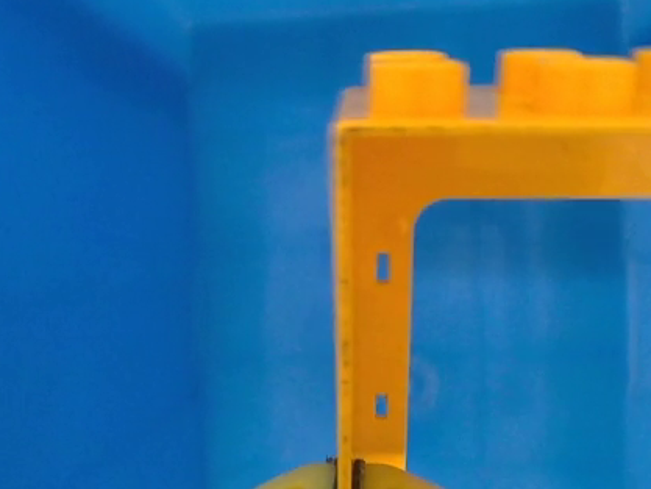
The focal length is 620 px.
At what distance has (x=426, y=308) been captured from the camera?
17.7cm

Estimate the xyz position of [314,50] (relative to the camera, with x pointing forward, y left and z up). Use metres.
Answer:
(0.177, 0.003, 0.055)

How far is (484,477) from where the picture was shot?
0.177m

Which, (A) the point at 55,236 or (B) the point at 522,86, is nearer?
(B) the point at 522,86

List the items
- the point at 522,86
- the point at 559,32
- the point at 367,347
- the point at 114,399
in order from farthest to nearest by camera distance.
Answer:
the point at 559,32 → the point at 114,399 → the point at 367,347 → the point at 522,86

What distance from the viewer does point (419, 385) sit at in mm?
177

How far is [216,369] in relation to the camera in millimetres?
183

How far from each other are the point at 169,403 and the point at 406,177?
101mm

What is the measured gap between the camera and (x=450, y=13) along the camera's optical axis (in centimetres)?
17.2

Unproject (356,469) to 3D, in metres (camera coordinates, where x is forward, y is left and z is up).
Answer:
(0.085, -0.004, -0.032)

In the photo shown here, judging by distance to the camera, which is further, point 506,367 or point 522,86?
point 506,367

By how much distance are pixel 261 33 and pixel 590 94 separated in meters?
0.131

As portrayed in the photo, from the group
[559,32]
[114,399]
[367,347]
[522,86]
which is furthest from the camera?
[559,32]

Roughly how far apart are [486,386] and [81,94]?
13.0 cm

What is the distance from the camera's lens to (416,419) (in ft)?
0.582

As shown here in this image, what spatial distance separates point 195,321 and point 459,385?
79 millimetres

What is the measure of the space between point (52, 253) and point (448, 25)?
0.121 meters

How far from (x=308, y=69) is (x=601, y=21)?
3.21 inches

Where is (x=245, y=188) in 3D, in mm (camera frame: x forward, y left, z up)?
(183, 23, 16)

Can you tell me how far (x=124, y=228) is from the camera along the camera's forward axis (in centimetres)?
13.9

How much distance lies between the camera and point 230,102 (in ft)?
0.595

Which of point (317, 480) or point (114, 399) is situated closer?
point (317, 480)

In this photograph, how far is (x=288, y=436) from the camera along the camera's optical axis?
18.3cm
